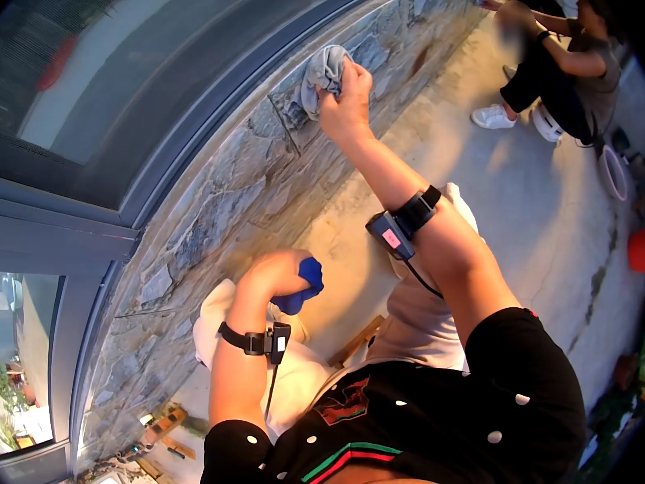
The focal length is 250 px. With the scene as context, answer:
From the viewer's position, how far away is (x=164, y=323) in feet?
1.381

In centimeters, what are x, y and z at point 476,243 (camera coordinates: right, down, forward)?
(19.8, 0.2, 27.5)

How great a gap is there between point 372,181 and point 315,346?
658 millimetres

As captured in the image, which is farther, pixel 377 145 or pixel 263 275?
pixel 263 275

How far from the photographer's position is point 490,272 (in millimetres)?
255

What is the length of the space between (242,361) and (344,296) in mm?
531

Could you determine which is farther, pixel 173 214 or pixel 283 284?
pixel 283 284

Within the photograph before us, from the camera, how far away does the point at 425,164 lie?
0.828 m

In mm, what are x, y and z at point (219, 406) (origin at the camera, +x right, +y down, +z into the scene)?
(-151, 250, 292)

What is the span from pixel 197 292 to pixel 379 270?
0.580 metres

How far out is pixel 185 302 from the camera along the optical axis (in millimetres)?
445

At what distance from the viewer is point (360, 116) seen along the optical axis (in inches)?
11.22

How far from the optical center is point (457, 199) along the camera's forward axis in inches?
13.93

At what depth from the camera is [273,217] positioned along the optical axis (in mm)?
555

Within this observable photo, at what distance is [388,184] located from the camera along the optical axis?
296 millimetres

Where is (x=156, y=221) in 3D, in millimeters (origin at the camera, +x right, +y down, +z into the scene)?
(-217, -28, 272)

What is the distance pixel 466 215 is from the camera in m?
0.349

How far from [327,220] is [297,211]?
0.204m

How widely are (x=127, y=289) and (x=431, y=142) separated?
998mm

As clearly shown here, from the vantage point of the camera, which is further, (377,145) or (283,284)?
(283,284)

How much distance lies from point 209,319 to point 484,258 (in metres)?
0.437
